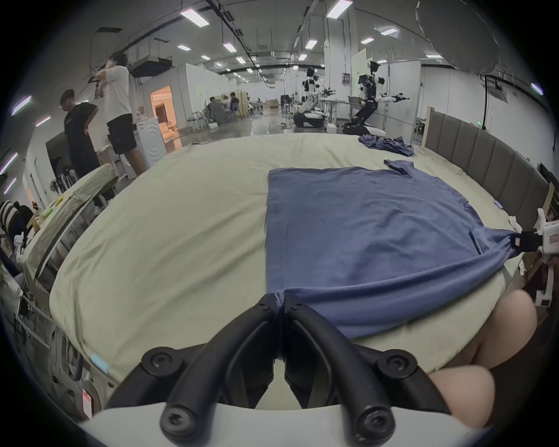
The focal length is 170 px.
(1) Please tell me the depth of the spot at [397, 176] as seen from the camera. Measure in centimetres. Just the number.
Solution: 45.5
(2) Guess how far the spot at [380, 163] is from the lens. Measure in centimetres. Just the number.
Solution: 56.2
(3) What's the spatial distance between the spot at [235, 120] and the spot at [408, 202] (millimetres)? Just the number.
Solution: 7365
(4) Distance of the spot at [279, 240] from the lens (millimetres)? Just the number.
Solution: 275
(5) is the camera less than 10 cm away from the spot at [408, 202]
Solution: nope
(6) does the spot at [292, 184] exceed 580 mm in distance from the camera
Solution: nope
